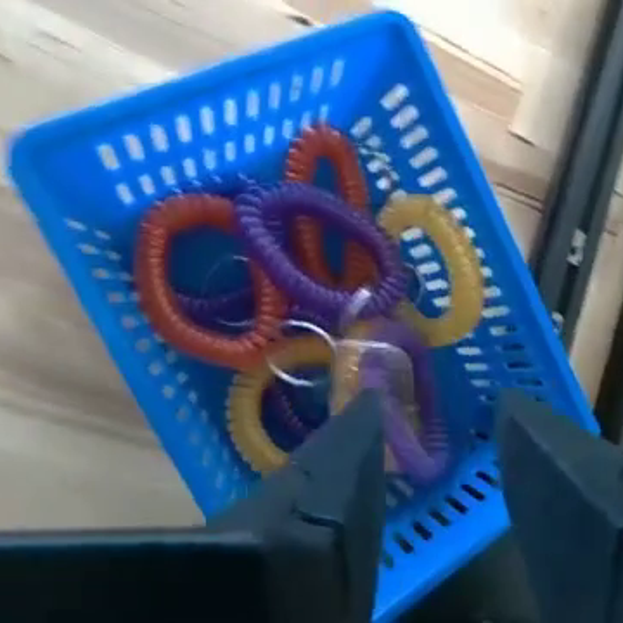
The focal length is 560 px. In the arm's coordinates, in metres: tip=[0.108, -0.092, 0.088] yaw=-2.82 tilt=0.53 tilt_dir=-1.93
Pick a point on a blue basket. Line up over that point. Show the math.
Blue basket: pixel (128, 156)
Where the gripper would land: (348, 379)
Error right in the picture ≈ -0.064 m
Error up in the picture ≈ 0.060 m
Picture right, in the arm's axes = (cos(yaw), sin(yaw)) = (cos(-2.82), sin(-2.82)) = (-0.949, -0.316)
Picture up, in the arm's axes = (-sin(yaw), cos(yaw)) = (0.316, -0.949)
Move = error right × picture right + error up × picture up = -0.064 × (-0.949, -0.316) + 0.060 × (0.316, -0.949) = (0.080, -0.037) m
New position = tip + move = (0.108, -0.092) + (0.080, -0.037) = (0.188, -0.129) m
Distance to move = √(0.080² + (-0.037)²) = 0.088 m
Lined up before the move (within 0.02 m)? 0.088 ≥ 0.02, so no
